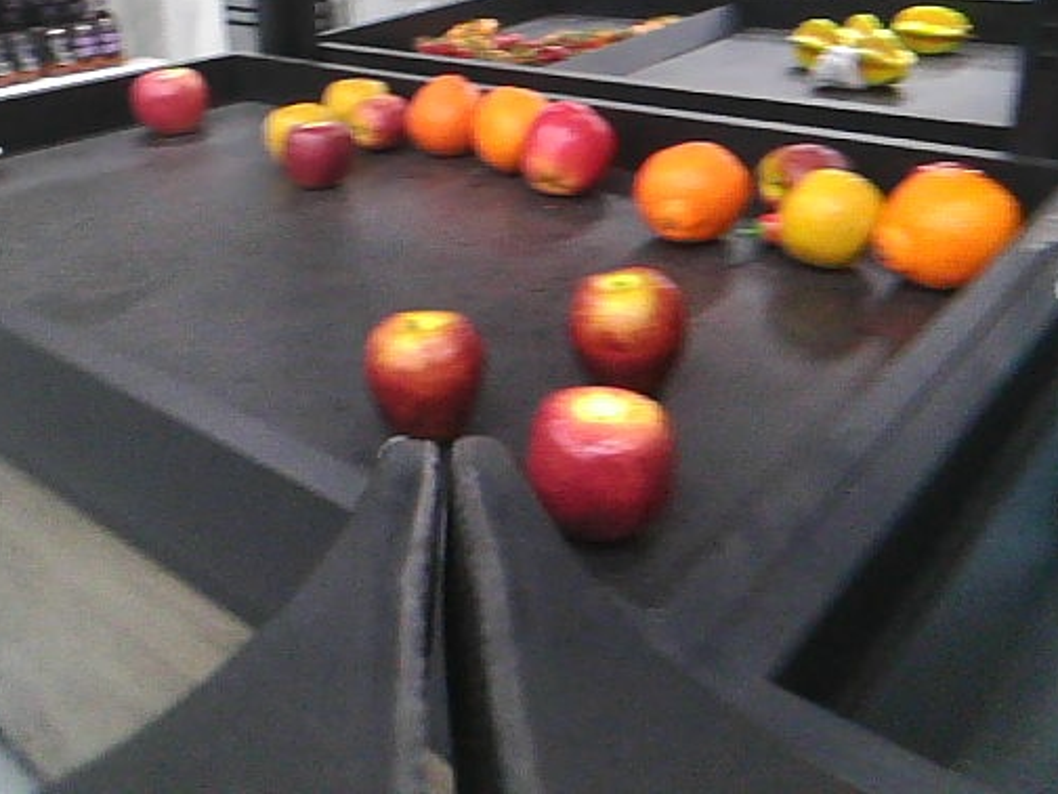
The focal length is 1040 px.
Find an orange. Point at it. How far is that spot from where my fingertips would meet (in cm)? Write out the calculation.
Where the fingertips would meet: pixel (440, 518), depth ≈ 12.0 cm
Orange: pixel (691, 190), depth ≈ 89.7 cm
Ahead = object depth - fingertip depth = 89.7 - 12.0 = 77.7 cm
Right of the fingertips ≈ 21.8 cm
Down from the fingertips ≈ -9.1 cm
Distance = sqrt(ahead^2 + right^2 + down^2) = sqrt(77.7^2 + 21.8^2 + (-9.1)^2) = 81.2 cm
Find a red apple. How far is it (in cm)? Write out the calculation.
Location: (569, 141)
Edge pixels: (547, 192), (590, 107)
Size in the image = sqrt((590 - 547)^2 + (192 - 107)^2) = 95 px
Physical size ≈ 9.6 cm
Depth = focal length * physical size / size in the image = 1040 * 9.6 / 95 = 105.1 cm
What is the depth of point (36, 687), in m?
1.06
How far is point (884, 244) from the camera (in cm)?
81.7
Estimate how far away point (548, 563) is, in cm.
9.0
